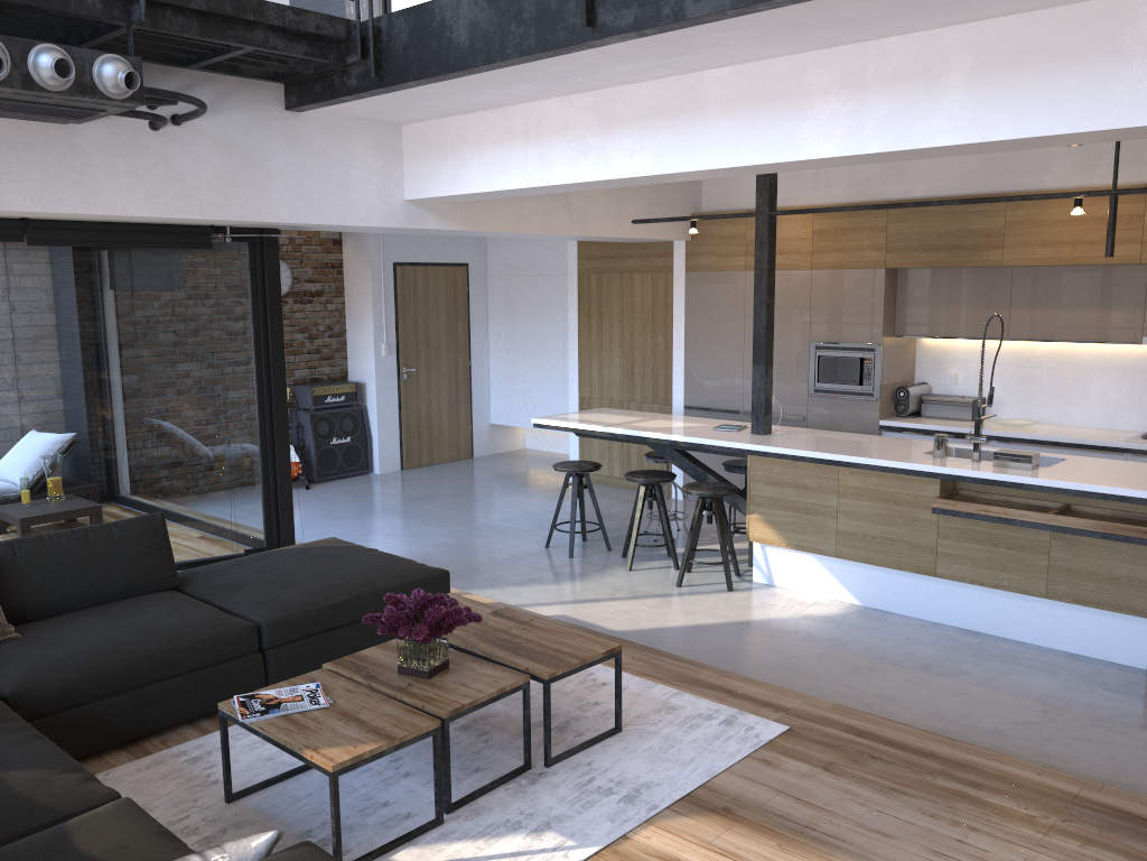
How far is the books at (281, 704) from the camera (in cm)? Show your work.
Edge pixels: (235, 709), (324, 693)
True size ≈ 29.7 cm
Apparent size = √((324 − 235)² + (709 − 693)²) = 90 px
Focal length ≈ 990 px
Distance = focal length × true size / apparent size = 990 × 29.7 / 90 = 326.7 cm
